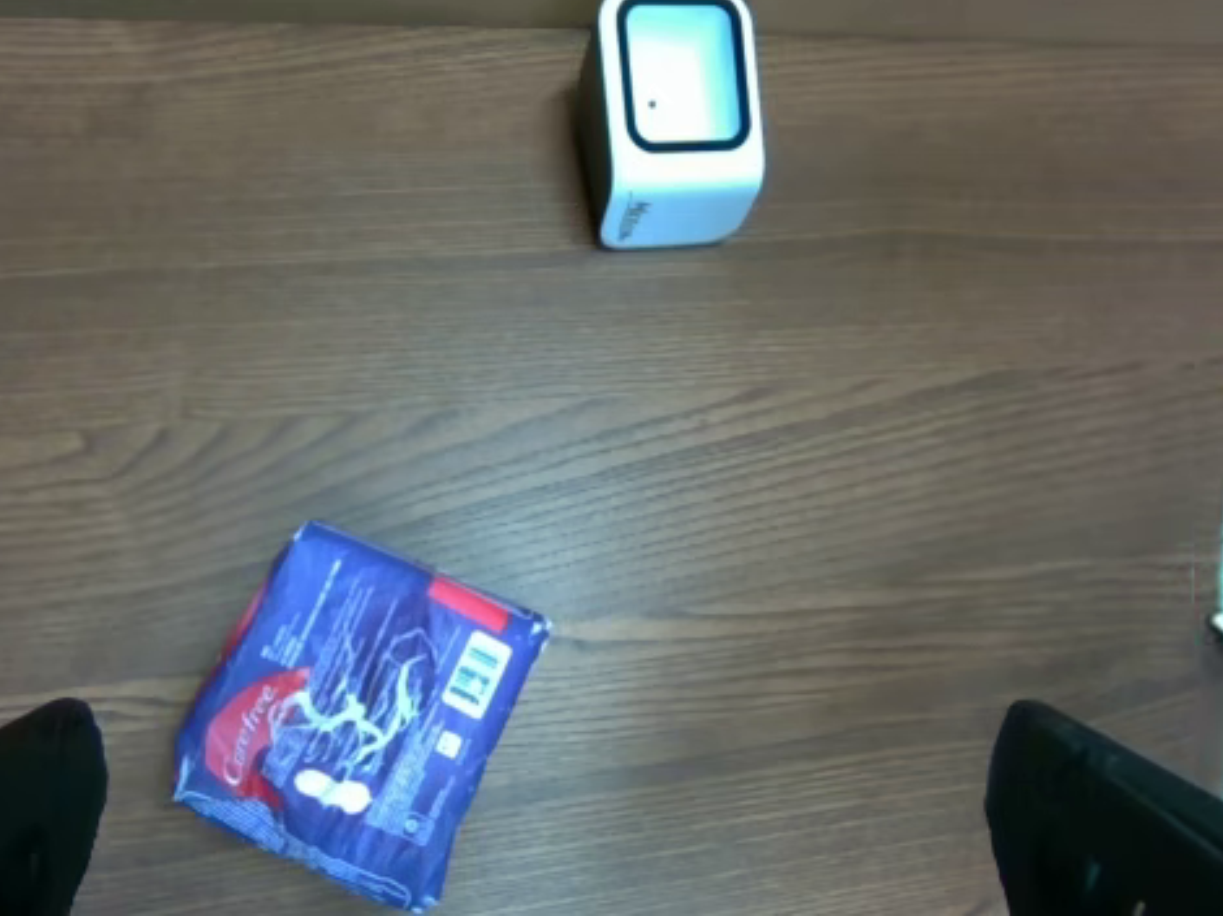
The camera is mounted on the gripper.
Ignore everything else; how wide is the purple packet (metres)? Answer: 0.117 m
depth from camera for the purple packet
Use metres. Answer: 0.344 m
